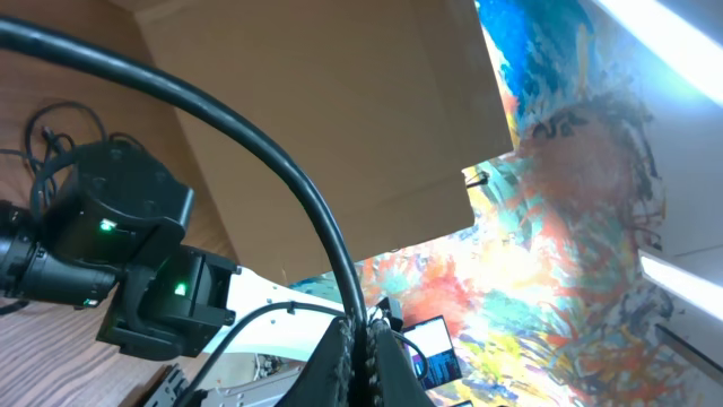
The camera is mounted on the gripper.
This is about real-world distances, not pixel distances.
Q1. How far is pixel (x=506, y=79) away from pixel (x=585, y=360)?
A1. Estimated: 2.05m.

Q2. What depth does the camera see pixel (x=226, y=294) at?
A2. It's roughly 0.30m from the lens.

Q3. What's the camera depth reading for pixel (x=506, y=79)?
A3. Approximately 2.22m.

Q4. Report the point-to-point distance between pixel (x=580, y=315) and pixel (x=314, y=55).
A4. About 2.60m, straight-line.

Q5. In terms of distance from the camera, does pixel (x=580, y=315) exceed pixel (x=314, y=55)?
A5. yes

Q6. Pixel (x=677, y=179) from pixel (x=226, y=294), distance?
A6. Roughly 2.89m in a straight line.

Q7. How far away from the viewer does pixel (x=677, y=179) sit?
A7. That's 2.28m.

